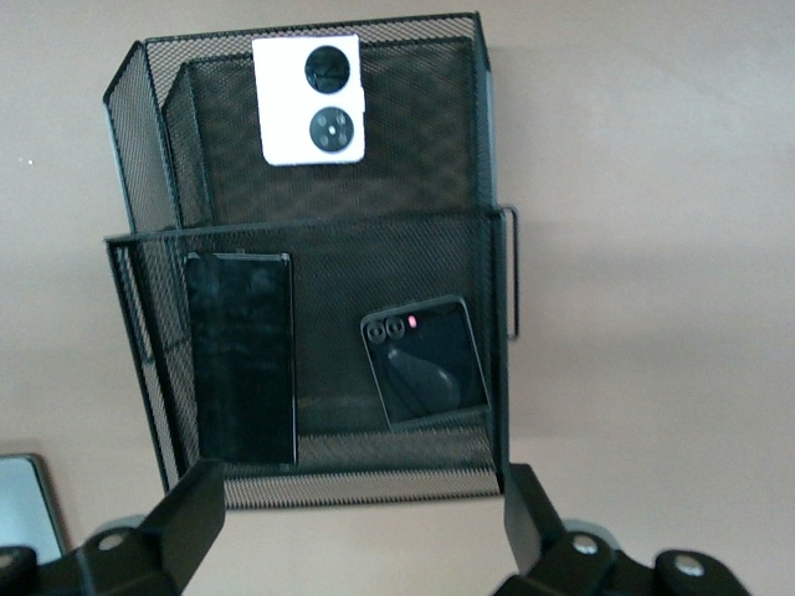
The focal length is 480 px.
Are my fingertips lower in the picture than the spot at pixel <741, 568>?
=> no
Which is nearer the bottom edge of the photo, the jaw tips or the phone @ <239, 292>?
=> the jaw tips
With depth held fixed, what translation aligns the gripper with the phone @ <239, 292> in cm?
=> left 9.3 cm, up 4.7 cm
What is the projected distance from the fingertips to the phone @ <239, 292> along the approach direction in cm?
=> 15.8 cm
